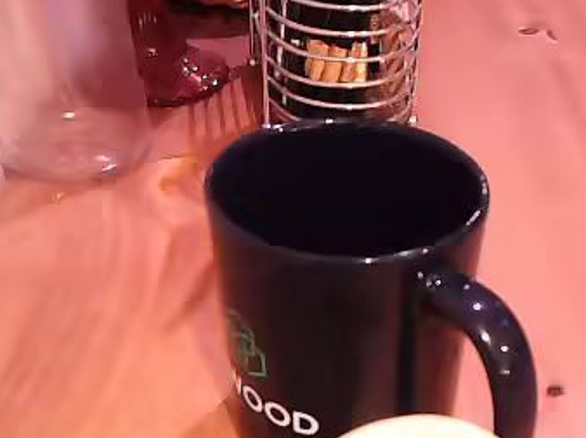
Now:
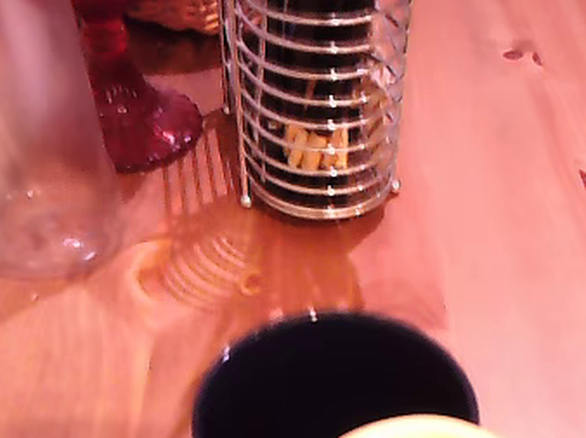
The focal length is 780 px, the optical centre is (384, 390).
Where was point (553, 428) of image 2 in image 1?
[567, 310]
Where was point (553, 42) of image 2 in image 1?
[567, 23]
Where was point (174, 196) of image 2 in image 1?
[198, 126]
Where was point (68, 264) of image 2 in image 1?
[93, 170]
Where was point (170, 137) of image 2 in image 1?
[198, 79]
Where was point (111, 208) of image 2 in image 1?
[139, 133]
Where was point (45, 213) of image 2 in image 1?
[76, 132]
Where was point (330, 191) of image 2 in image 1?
[348, 109]
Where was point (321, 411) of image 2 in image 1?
[332, 233]
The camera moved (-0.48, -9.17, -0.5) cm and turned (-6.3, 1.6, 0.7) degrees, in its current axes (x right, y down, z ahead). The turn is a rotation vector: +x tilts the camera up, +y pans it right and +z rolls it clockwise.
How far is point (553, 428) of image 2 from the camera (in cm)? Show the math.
Same point in image 1: (567, 310)
Lens distortion: small
Without the rotation = (567, 310) rotated by (6.3, -1.6, -0.7) degrees = (546, 221)
Shift in y = 221 - 428 = -207 px
Pixels from centre = 221 - 390 = -169 px
Depth = (focal length · move down - pixels from centre · move ahead) / shift = (780 · (-9.17) - (-169) · (-0.5)) / (-207) = (-7152.6 - 84.5) / (-207) = -7237.1 / (-207) = 35.0 cm
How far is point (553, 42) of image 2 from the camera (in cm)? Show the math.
Same point in image 1: (567, 23)
Lens distortion: small
Without the rotation = (567, 23) rotated by (6.3, -1.6, -0.7) degrees = (549, -87)
Shift in y = -87 - 42 = -129 px
Pixels from centre = -87 - 390 = -477 px
Depth = (focal length · move down - pixels from centre · move ahead) / shift = (780 · (-9.17) - (-477) · (-0.5)) / (-129) = (-7152.6 - 238.5) / (-129) = -7391.1 / (-129) = 57.3 cm
